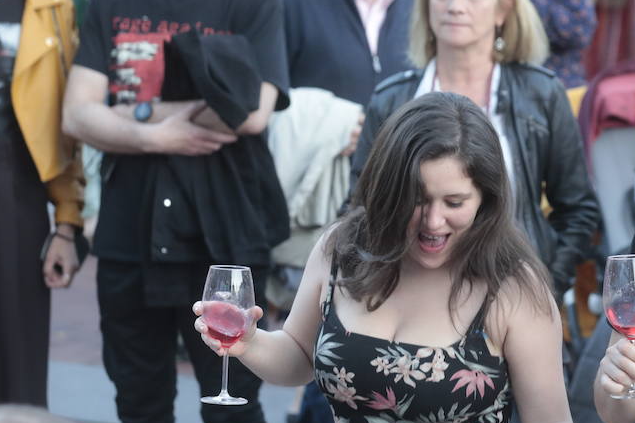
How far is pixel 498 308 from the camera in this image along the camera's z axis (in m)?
7.74

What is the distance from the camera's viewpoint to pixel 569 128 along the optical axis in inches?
453

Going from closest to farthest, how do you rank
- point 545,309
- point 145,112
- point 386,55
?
point 545,309 → point 145,112 → point 386,55

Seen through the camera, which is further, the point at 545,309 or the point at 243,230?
the point at 243,230

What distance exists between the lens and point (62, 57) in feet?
39.4

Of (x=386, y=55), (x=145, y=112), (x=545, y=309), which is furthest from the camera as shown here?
(x=386, y=55)

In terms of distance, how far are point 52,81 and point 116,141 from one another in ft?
1.89

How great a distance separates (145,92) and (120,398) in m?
1.01

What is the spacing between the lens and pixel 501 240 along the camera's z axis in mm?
7889

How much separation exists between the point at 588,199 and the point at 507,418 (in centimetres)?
384

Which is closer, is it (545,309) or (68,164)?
(545,309)

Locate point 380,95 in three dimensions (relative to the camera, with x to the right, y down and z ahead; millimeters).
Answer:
(202, -372, 11611)

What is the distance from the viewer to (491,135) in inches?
310

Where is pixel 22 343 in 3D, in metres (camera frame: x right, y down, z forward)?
(-0.99, 0.44, 12.16)

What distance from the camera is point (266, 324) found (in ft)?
46.8

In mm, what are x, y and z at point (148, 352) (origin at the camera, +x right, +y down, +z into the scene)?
(-550, 460, 11826)

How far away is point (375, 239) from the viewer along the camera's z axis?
7841mm

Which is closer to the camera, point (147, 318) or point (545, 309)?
point (545, 309)

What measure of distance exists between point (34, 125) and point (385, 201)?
4317 mm

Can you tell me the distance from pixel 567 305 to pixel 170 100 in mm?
3038

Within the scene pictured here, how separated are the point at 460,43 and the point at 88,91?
4.04ft

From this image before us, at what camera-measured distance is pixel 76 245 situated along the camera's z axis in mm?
12320

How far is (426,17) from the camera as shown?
11.8 m
